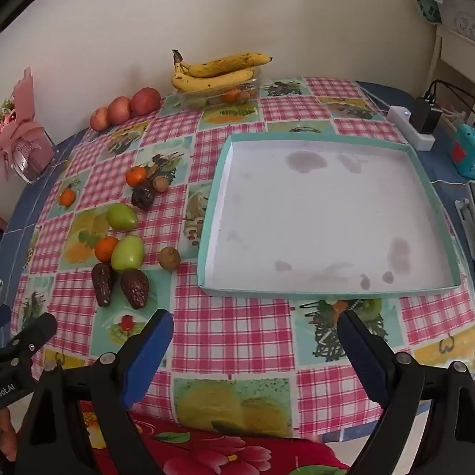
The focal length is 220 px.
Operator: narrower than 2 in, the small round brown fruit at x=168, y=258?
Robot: Yes
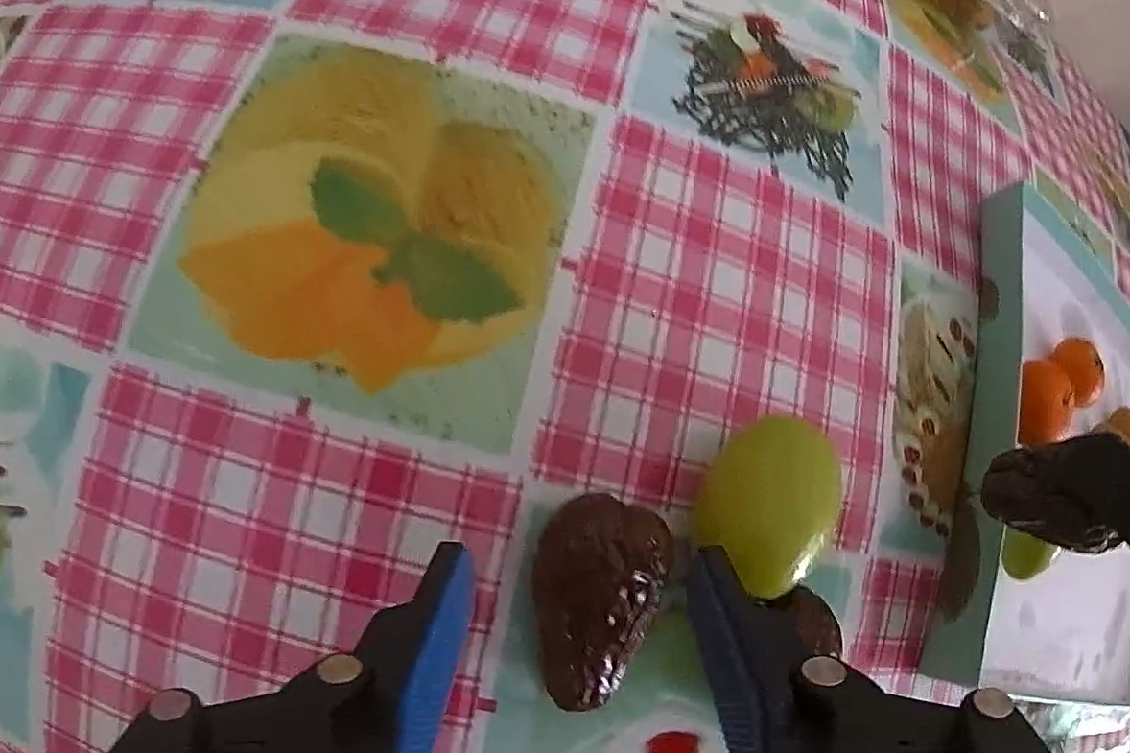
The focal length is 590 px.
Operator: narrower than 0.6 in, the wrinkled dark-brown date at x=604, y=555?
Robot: No
